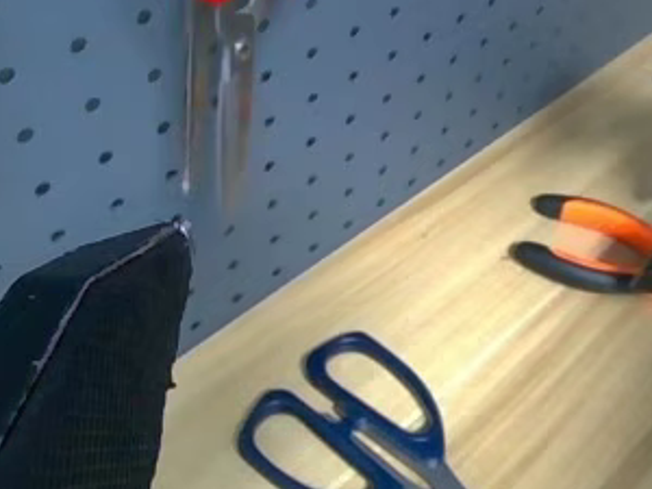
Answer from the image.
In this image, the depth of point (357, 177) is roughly 45.1 cm.
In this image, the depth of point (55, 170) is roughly 32.0 cm.
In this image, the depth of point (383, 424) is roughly 38.1 cm.
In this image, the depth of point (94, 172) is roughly 33.2 cm.
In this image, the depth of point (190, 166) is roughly 36.5 cm.
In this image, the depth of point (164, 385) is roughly 9.7 cm.
